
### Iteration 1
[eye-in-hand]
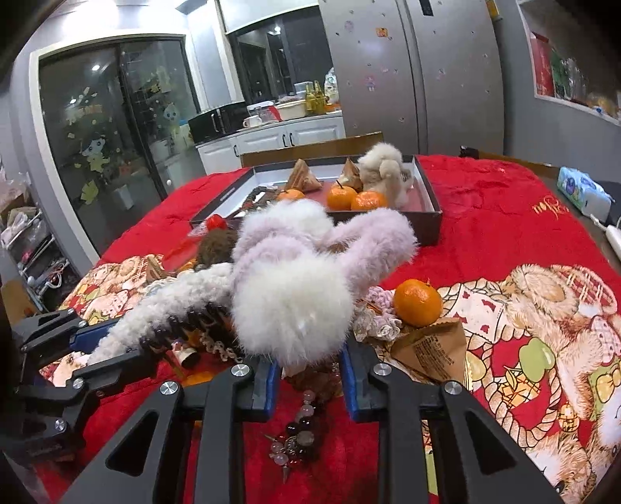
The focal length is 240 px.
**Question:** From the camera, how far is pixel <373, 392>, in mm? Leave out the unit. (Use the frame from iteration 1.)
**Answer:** 70

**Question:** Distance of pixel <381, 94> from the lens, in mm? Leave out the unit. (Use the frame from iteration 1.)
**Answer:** 932


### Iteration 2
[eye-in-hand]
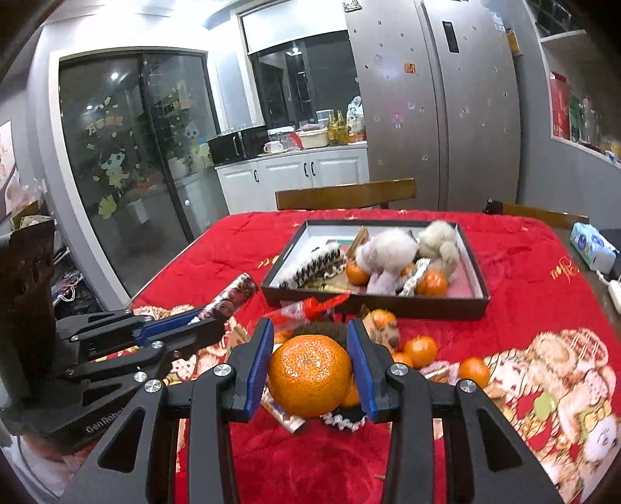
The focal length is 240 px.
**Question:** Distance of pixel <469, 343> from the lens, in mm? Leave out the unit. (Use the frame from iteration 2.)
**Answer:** 234


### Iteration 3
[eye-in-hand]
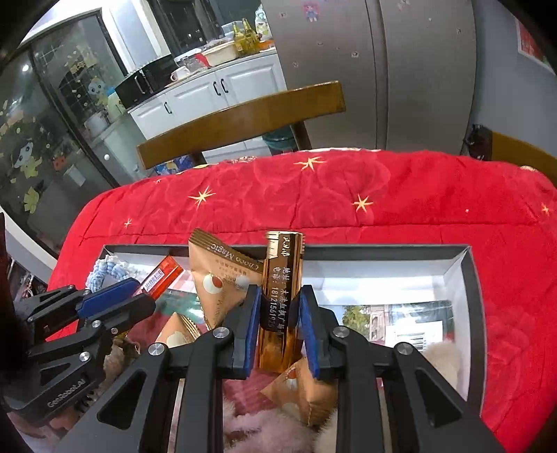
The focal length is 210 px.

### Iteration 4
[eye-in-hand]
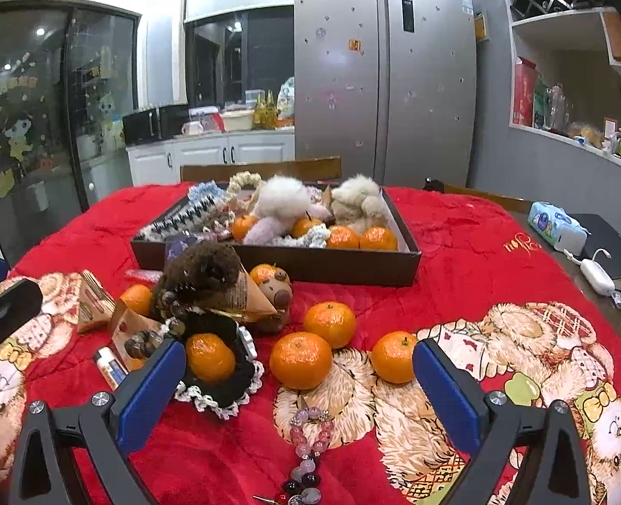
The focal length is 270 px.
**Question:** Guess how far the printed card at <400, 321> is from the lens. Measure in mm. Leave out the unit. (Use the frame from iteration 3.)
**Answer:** 109

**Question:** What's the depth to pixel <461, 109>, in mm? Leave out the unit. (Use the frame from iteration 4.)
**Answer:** 1048

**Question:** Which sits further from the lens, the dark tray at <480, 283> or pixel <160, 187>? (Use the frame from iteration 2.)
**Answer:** pixel <160, 187>

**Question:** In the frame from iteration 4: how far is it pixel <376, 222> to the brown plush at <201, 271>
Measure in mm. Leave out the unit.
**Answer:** 202

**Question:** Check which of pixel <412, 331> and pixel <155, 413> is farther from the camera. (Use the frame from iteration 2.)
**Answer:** pixel <412, 331>

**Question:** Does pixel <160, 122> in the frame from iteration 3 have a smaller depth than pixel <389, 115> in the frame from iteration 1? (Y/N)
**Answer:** N

